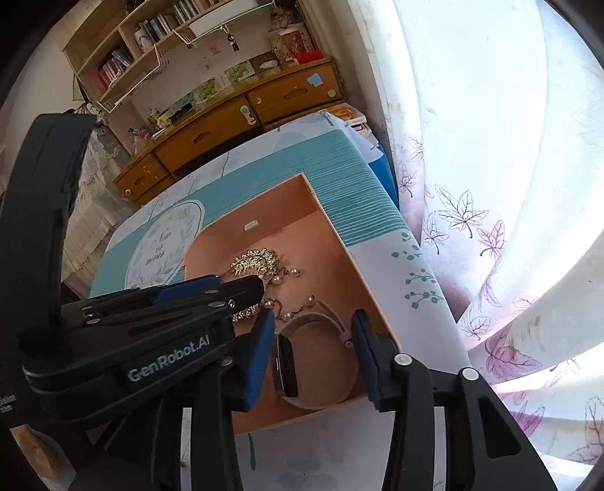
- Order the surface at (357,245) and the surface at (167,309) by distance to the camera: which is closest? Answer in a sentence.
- The surface at (167,309) sits closer.
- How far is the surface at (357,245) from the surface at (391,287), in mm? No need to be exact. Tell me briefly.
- Close to 49 millimetres.
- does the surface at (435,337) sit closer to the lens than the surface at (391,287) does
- yes
